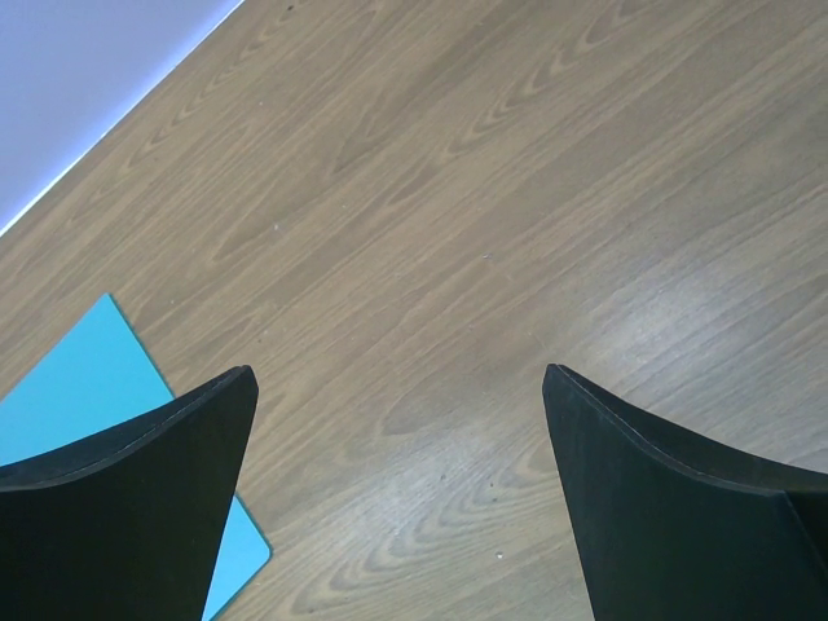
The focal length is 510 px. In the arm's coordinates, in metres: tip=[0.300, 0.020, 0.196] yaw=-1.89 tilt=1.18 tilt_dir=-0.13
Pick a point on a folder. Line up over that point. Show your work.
Folder: pixel (92, 375)
Going straight down, the gripper lands at: (533, 417)
Error right in the image ~ -0.405 m
Error up in the image ~ 0.050 m
Image right, in the arm's axes = (cos(yaw), sin(yaw)) = (cos(-1.89), sin(-1.89)) = (-0.314, -0.949)
Image up, in the arm's axes = (-sin(yaw), cos(yaw)) = (0.949, -0.314)
Move = error right * image right + error up * image up = -0.405 * (-0.314, -0.949) + 0.050 * (0.949, -0.314) = (0.175, 0.369) m
Goal = tip + move = (0.300, 0.020) + (0.175, 0.369) = (0.475, 0.389) m
Length of the move = sqrt(0.175**2 + 0.369**2) = 0.408 m
Lined up before the move (within 0.02 m)? 0.408 >= 0.02, so no
